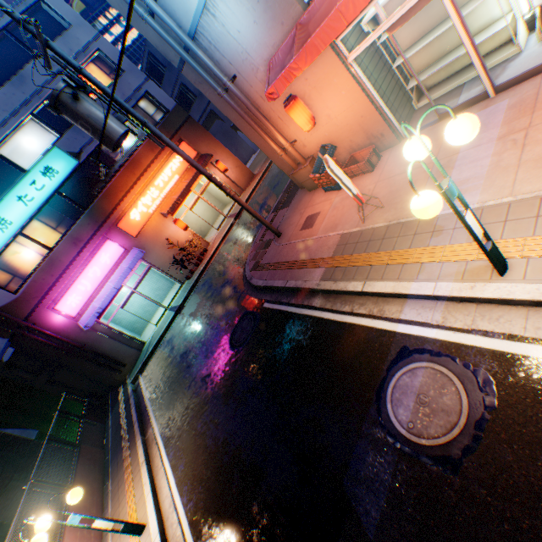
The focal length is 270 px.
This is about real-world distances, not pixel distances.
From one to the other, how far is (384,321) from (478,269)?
1.62m

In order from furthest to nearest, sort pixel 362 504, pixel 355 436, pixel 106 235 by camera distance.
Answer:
pixel 106 235, pixel 355 436, pixel 362 504

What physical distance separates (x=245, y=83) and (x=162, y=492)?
1145 cm

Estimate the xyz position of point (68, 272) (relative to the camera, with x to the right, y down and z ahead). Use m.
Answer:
(-10.87, 0.07, 14.52)

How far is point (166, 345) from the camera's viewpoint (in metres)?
14.0

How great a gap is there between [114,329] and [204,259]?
21.7 ft

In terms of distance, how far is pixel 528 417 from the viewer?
282 centimetres

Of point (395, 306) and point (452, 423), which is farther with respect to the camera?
point (395, 306)

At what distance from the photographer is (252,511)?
15.4ft

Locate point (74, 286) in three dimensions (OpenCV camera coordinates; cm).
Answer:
(-1069, 85, 1471)

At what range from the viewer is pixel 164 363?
12.6 meters

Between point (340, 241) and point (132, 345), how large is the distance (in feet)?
48.3

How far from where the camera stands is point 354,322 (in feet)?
17.5

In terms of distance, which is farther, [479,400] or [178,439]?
[178,439]

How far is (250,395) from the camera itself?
6496 millimetres

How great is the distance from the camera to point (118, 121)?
24.0 feet

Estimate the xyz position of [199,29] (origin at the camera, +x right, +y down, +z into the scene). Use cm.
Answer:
(-189, -640, 717)

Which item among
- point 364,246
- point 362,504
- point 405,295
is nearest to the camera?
point 362,504

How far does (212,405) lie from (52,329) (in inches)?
466

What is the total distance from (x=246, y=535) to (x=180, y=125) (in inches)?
784

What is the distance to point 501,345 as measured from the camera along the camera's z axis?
10.9 ft

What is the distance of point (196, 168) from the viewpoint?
28.0 feet

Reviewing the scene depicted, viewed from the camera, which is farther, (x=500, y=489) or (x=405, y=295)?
(x=405, y=295)
